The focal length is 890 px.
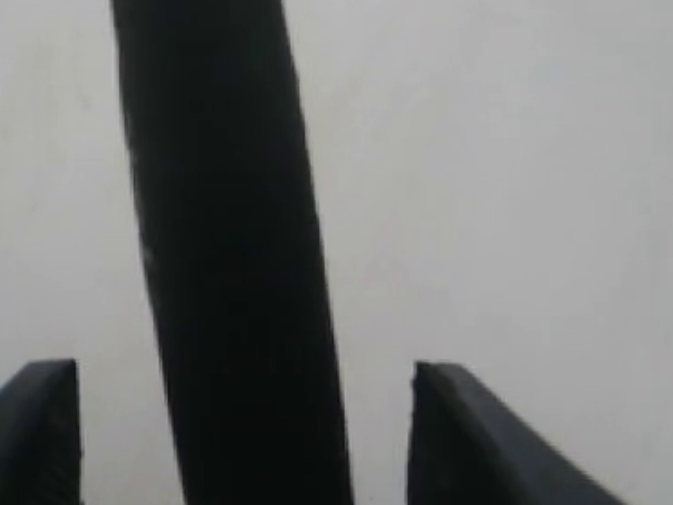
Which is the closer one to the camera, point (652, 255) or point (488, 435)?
point (488, 435)

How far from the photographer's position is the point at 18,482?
0.09 meters

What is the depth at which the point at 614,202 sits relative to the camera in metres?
0.30

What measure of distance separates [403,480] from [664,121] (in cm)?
14.9

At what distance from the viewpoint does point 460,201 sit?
0.28 metres

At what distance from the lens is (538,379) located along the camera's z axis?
279 millimetres

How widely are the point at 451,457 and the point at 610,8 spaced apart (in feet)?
0.79

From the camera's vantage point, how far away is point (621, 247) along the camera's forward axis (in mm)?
295

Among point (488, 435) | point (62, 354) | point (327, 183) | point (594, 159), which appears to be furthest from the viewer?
point (594, 159)

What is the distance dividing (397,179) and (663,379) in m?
0.10

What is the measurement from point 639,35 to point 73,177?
0.20 metres

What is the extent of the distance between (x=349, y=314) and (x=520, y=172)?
74mm

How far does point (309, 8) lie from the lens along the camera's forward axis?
0.27 metres

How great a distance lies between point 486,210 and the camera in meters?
0.28

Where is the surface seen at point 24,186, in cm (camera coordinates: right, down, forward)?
(-8.3, -1.7, 22.8)

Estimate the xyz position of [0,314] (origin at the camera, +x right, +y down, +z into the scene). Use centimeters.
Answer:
(-8.6, 1.6, 22.2)

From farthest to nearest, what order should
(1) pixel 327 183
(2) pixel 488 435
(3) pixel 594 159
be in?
(3) pixel 594 159 > (1) pixel 327 183 > (2) pixel 488 435

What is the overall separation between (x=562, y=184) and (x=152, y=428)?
0.487 feet

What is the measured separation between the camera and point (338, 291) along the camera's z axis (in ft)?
0.85

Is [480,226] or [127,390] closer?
[127,390]

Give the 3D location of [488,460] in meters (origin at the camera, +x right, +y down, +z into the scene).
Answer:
(0.015, 0.021, 0.094)

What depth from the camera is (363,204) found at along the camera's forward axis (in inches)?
10.41

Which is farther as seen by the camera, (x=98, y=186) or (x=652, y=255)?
(x=652, y=255)
